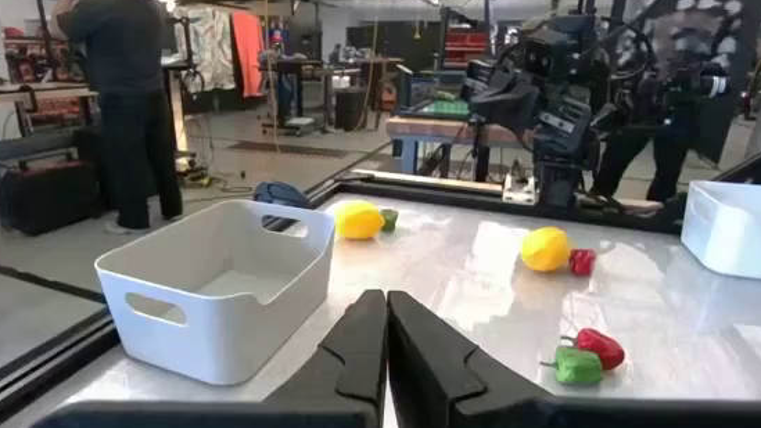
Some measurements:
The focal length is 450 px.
Which of the yellow fruit at (546, 247) or the little red pepper at (589, 341) sits with a smaller gap to the image's lower border?
(a) the little red pepper (b) the yellow fruit
a
If this photo were printed on thin paper and viewed from the front, which side would the white basket at (236, 277) be on, left or right?
(a) left (b) right
a
Which half of the picture (right or left) would you mask so that the yellow fruit at (546, 247) stays visible?
(a) right (b) left
b
